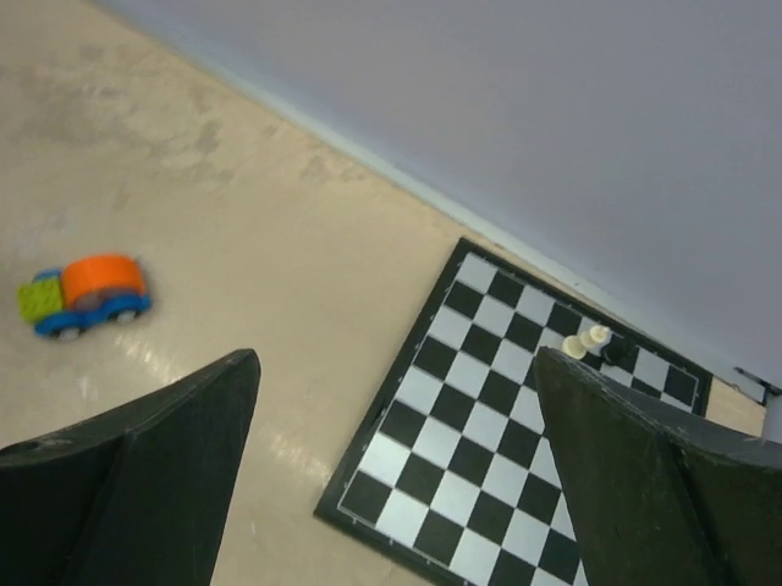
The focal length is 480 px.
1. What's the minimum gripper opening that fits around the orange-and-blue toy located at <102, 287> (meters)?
0.059 m
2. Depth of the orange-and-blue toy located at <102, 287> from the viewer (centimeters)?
40.6 cm
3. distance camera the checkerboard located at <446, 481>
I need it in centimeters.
43.0 cm
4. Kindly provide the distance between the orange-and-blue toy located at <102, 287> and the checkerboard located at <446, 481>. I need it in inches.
13.5 in
